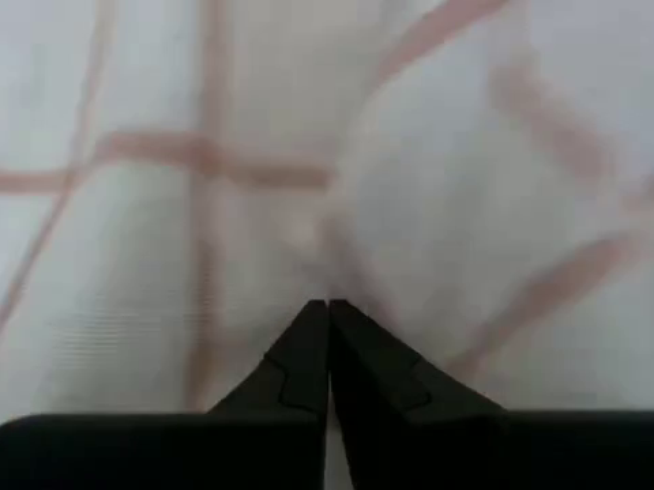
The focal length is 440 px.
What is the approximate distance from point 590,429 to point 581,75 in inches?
3.68

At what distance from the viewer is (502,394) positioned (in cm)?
10.4

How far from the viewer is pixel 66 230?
0.377 ft

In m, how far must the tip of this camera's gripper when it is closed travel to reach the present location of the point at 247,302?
0.022

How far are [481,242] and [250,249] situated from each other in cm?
5.6

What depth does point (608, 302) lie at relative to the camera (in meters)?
0.102

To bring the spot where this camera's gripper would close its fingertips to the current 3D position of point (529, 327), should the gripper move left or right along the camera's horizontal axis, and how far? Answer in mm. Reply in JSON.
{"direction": "right", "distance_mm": 45}

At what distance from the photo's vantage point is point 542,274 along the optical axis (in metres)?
0.104

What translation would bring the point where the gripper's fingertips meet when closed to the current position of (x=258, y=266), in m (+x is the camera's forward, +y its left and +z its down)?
(0.002, 0.019, -0.014)

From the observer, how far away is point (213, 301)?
0.112m

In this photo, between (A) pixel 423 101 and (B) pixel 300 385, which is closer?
(B) pixel 300 385

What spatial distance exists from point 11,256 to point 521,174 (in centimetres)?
13.7

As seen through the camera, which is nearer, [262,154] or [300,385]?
[300,385]

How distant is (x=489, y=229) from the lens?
0.105 metres

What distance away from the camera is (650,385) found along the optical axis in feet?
0.329

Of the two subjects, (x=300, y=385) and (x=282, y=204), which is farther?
(x=282, y=204)

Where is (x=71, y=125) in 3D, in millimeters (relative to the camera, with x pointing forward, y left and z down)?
(117, 71, -33)

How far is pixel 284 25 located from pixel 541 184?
0.073 m

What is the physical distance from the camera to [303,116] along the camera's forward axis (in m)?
0.111

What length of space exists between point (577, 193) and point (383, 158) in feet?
0.144

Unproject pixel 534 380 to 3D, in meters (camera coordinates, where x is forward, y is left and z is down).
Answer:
(0.103, -0.046, 0.031)

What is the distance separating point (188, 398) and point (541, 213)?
9.7cm

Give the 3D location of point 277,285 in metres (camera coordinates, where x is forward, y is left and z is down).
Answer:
(0.111, 0.013, 0.010)

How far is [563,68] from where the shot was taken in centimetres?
10.5
